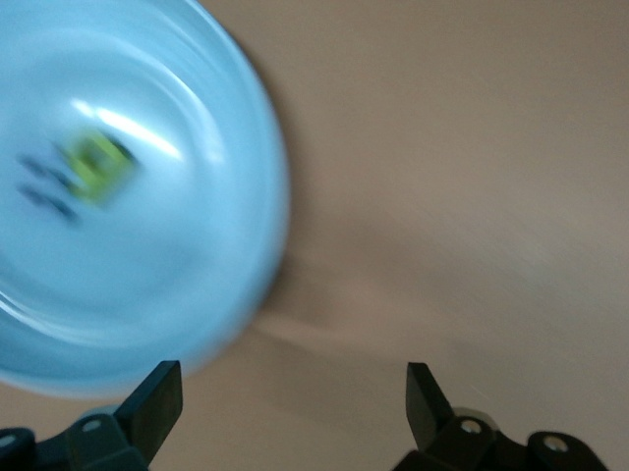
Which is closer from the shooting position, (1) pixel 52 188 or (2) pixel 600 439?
(1) pixel 52 188

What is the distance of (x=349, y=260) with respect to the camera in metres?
0.199

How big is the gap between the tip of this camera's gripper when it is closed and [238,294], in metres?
0.048

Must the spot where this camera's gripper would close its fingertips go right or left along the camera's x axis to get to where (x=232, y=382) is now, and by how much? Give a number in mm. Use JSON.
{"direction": "left", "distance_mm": 37}

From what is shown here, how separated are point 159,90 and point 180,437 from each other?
187 mm

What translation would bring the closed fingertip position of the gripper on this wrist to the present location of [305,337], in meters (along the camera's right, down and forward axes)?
(0.004, -0.010, 0.041)

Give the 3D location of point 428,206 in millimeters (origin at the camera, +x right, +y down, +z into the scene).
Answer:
(57, -17, 194)

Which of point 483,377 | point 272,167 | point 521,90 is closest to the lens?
point 272,167

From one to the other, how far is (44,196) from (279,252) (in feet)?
0.393

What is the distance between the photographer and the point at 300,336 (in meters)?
0.205

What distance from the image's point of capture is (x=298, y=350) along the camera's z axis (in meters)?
0.206

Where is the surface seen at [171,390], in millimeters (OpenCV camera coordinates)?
(-54, 56, 140)

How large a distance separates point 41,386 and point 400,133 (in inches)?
8.41

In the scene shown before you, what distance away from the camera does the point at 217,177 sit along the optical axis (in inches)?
7.33

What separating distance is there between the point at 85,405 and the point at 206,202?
136 millimetres

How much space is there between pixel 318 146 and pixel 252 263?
0.066 meters

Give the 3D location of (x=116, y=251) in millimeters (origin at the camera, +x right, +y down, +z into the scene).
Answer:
(-103, 6, 194)

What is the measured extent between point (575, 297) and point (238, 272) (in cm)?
17.8

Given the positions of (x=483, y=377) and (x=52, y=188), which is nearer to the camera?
(x=52, y=188)

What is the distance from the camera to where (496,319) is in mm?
204

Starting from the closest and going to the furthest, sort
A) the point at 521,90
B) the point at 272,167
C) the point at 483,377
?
the point at 272,167 → the point at 521,90 → the point at 483,377

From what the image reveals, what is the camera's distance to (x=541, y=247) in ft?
0.649

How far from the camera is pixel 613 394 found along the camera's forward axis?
8.30 inches

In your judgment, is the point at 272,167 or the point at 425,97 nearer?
the point at 272,167

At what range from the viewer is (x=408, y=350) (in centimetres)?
20.7

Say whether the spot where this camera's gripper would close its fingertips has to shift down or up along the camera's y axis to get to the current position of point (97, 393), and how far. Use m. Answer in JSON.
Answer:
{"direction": "down", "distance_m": 0.024}

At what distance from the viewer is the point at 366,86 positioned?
185 mm
